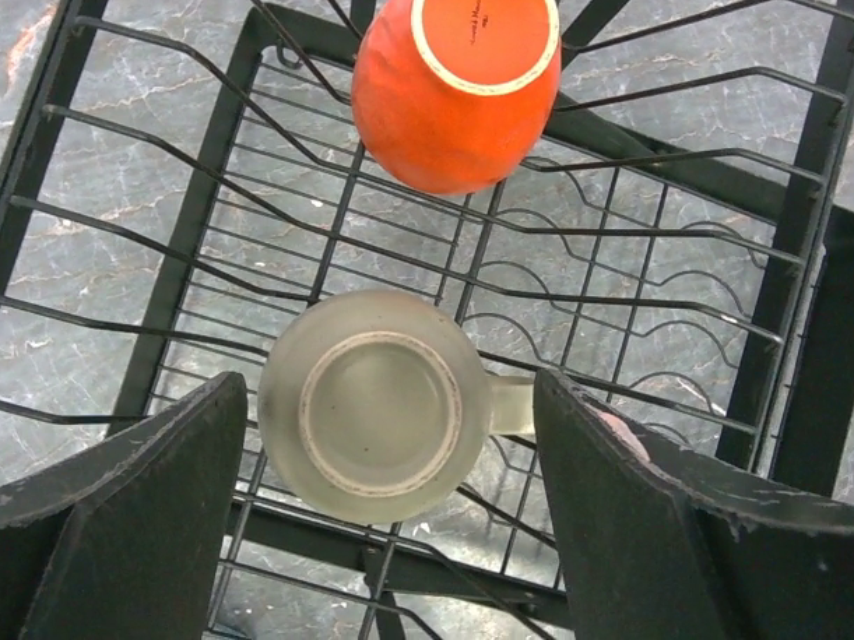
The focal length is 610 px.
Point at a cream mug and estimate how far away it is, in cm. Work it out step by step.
Position in the image: (383, 403)
Endpoints: (314, 305), (452, 491)
Span in pixels = √((452 - 314)² + (491 - 305)²) = 232 px
Physical span ≈ 5.8 cm
Distance from the camera = focal length · physical span / span in pixels = 610 · 5.8 / 232 = 15.2 cm
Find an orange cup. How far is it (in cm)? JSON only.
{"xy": [457, 66], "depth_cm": 14.9}
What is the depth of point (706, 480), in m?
0.081
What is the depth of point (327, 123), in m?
0.388
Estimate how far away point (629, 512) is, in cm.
8.7
